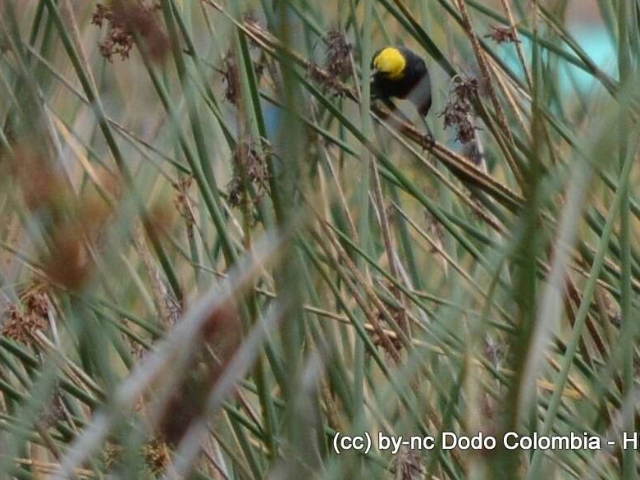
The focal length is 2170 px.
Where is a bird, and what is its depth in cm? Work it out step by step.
Position in the image: (402, 80)
Edge pixels: (379, 51), (435, 139)
Span in pixels = √((435 - 379)² + (139 - 51)²) = 104 px
Physical span ≈ 10.5 cm
Depth = focal length × physical span / span in pixels = 2170 × 10.5 / 104 = 219.1 cm
